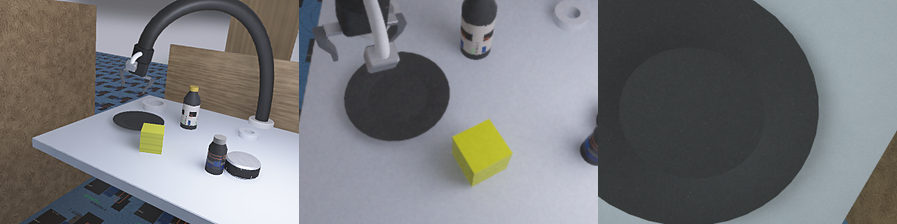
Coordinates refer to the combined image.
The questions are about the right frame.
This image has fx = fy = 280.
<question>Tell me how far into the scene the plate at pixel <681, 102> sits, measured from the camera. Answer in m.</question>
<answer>0.20 m</answer>
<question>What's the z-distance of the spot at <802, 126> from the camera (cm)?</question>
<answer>20 cm</answer>
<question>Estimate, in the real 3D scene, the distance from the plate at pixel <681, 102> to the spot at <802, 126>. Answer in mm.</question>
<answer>88 mm</answer>
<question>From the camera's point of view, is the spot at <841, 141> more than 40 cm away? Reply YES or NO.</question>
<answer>NO</answer>
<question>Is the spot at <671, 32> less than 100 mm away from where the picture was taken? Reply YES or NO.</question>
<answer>NO</answer>
